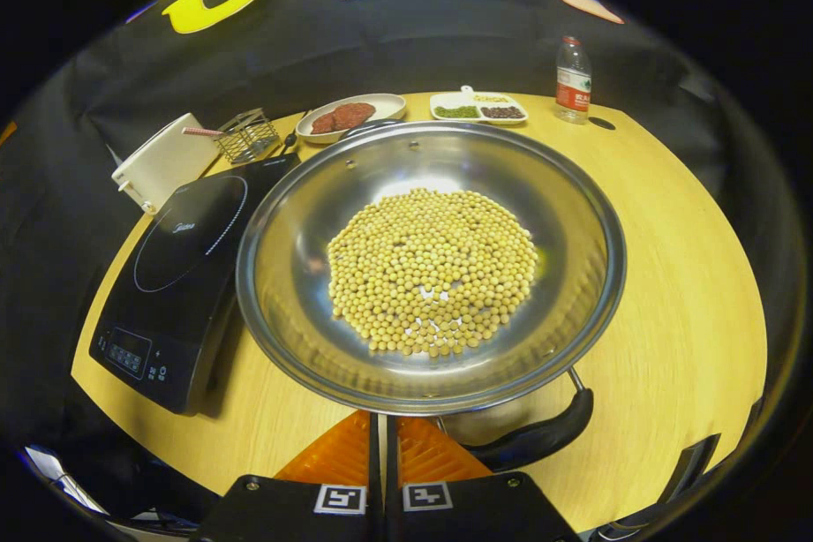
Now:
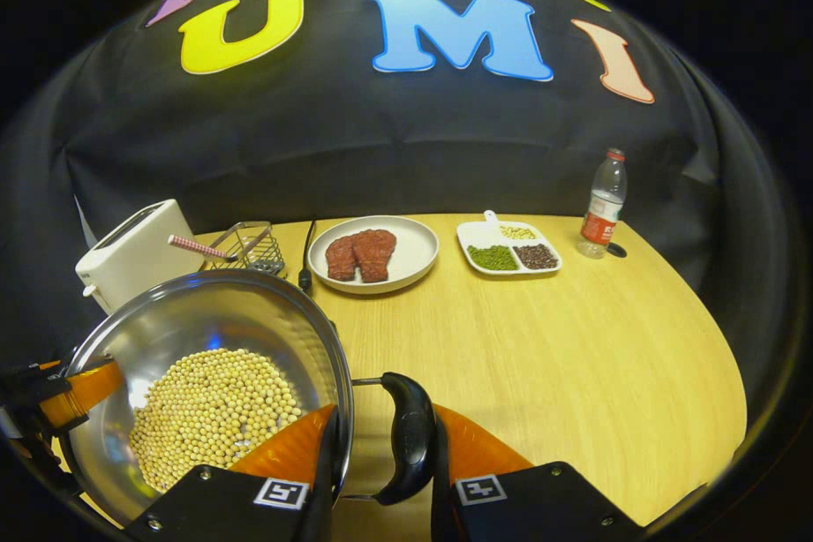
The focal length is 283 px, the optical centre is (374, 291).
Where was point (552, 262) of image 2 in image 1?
[517, 116]
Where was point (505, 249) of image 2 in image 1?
[472, 108]
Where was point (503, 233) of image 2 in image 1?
[475, 99]
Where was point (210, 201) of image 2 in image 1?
[223, 114]
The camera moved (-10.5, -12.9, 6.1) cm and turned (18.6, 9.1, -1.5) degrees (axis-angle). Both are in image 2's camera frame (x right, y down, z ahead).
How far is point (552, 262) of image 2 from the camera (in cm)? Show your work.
Same point in image 1: (517, 116)
Lens distortion: too large to triangulate
Depth by eye ≈ 37.9 cm
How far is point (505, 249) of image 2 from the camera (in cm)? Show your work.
Same point in image 1: (472, 108)
Lens distortion: too large to triangulate
Depth by eye ≈ 42.0 cm
